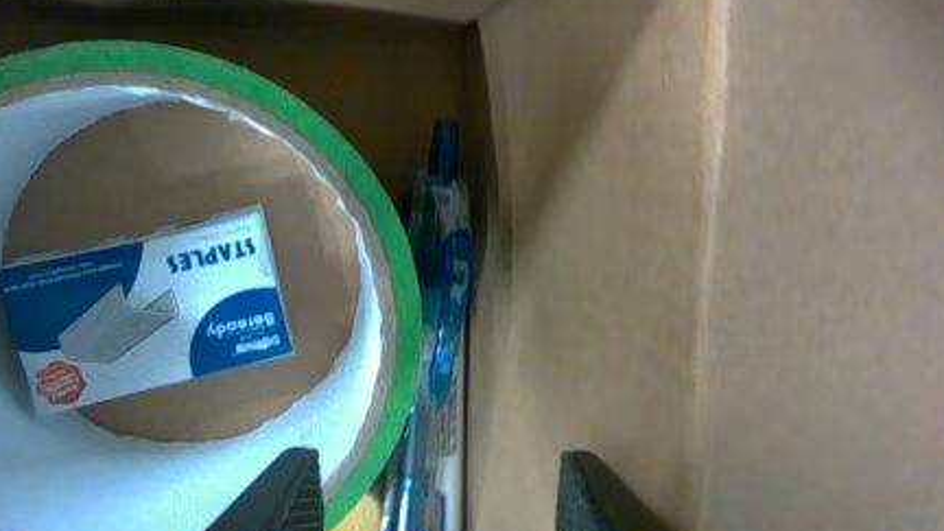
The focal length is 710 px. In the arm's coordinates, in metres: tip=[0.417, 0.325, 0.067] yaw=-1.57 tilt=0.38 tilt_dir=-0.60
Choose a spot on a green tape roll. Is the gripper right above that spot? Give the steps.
Green tape roll: pixel (42, 66)
Where the gripper would land: (402, 398)
Gap right in the picture ~ -0.053 m
Gap up in the picture ~ 0.056 m
Picture right, in the arm's axes = (cos(yaw), sin(yaw)) = (cos(-1.57), sin(-1.57)) = (0.001, -1.000)
Picture up, in the arm's axes = (-sin(yaw), cos(yaw)) = (1.000, 0.001)
Move = gap right * picture right + gap up * picture up = -0.053 * (0.001, -1.000) + 0.056 * (1.000, 0.001) = (0.056, 0.053) m
Target = tip + move = (0.417, 0.325) + (0.056, 0.053) = (0.473, 0.378) m
Length of the move = sqrt(0.056**2 + 0.053**2) = 0.077 m
Lined up (within 0.02 m)? 0.077 >= 0.02, so no
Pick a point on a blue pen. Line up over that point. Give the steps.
Blue pen: pixel (440, 237)
Where the gripper would land: (402, 398)
Gap right in the picture ~ 0.012 m
Gap up in the picture ~ 0.026 m
Picture right, in the arm's axes = (cos(yaw), sin(yaw)) = (cos(-1.57), sin(-1.57)) = (0.001, -1.000)
Picture up, in the arm's axes = (-sin(yaw), cos(yaw)) = (1.000, 0.001)
Move = gap right * picture right + gap up * picture up = 0.012 * (0.001, -1.000) + 0.026 * (1.000, 0.001) = (0.026, -0.012) m
Target = tip + move = (0.417, 0.325) + (0.026, -0.012) = (0.443, 0.313) m
Length of the move = sqrt(0.026**2 + (-0.012)**2) = 0.029 m
Lined up to begin with (within 0.02 m)? 0.029 >= 0.02, so no
